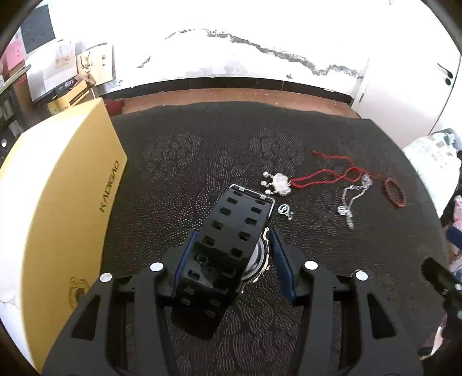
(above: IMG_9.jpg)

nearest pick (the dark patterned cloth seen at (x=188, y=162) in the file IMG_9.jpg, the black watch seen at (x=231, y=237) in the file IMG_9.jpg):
The black watch
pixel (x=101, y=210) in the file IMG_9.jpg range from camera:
6 inches
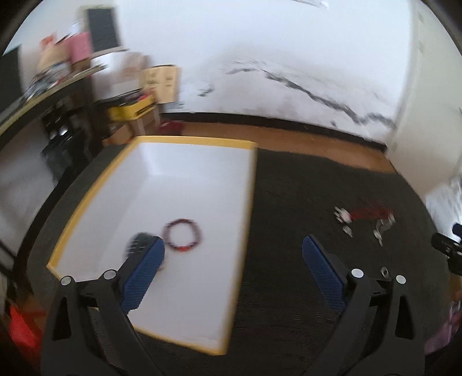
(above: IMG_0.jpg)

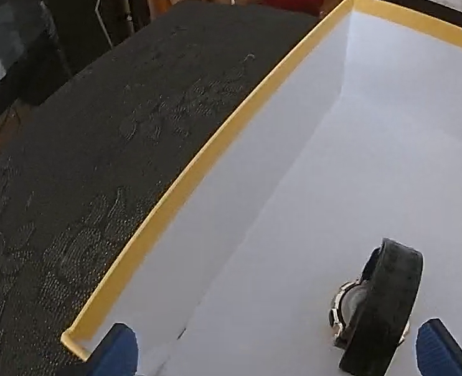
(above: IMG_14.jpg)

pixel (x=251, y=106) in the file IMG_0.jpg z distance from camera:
58 inches
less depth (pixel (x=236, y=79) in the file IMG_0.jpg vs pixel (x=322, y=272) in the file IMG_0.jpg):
Pixel (x=322, y=272) in the file IMG_0.jpg
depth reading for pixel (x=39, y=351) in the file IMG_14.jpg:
9 inches
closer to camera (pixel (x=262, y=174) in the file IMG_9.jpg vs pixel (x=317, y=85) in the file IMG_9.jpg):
Pixel (x=262, y=174) in the file IMG_9.jpg
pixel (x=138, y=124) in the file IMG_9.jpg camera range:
11 inches
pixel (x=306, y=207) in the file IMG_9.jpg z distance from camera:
8 inches
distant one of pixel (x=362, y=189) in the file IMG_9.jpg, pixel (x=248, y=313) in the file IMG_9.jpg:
Pixel (x=362, y=189) in the file IMG_9.jpg
